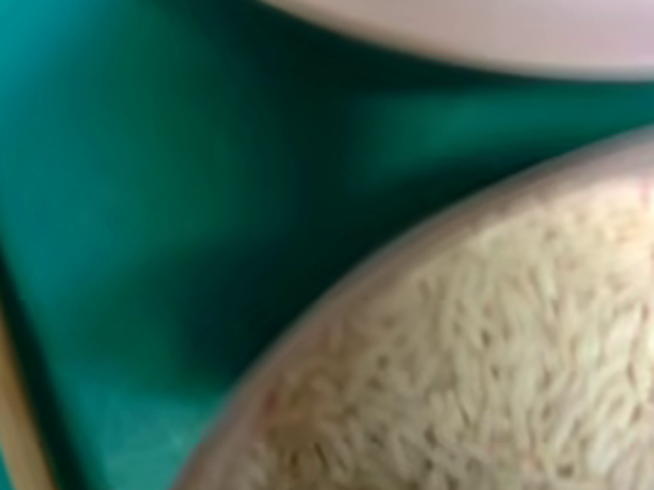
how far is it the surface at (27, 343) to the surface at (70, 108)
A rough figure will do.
0.04 metres
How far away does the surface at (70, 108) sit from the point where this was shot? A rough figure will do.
Depth: 0.10 metres.
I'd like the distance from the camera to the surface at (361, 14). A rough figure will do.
Its depth is about 0.09 metres.
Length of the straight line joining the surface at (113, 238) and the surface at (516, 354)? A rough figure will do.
Best guess: 0.06 metres.
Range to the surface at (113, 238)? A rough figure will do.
I'd say 0.11 metres.
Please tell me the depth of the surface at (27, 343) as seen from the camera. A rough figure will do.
Close to 0.11 metres.
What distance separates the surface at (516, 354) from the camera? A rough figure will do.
0.09 metres, roughly.
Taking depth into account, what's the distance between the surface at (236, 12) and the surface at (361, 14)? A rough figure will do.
About 0.02 metres, straight-line.
